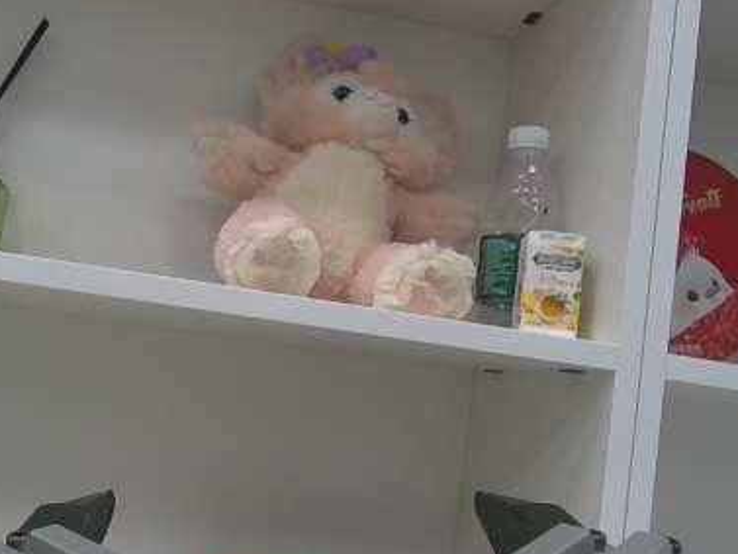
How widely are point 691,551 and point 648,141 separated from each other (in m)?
0.464

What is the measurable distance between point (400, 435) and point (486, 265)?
0.679 ft

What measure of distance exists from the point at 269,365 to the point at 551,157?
0.313m

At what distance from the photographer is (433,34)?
0.807 meters

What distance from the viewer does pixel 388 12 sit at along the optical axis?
79.0cm

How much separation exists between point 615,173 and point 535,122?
161 mm

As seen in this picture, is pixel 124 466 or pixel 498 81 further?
pixel 498 81

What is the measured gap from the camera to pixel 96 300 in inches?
19.86

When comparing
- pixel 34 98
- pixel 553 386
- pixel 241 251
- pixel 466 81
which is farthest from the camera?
pixel 466 81

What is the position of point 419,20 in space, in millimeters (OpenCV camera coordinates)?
(48, -256, 800)

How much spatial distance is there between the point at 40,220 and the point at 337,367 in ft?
1.029

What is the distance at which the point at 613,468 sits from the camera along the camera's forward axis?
0.544m

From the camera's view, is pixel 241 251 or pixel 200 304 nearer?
pixel 200 304

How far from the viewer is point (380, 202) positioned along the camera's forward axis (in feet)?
2.164

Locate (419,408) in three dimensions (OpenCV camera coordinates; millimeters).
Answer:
(48, 130, 760)

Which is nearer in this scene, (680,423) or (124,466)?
(124,466)

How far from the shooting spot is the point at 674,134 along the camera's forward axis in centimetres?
58.5

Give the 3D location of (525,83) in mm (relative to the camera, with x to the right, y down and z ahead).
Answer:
(148, -187, 785)

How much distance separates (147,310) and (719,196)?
558 mm

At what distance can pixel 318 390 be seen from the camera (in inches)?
28.88

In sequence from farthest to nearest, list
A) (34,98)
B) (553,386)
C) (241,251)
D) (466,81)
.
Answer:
(466,81) > (34,98) > (553,386) > (241,251)

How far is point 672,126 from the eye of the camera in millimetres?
586

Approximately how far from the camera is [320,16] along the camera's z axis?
77.7cm
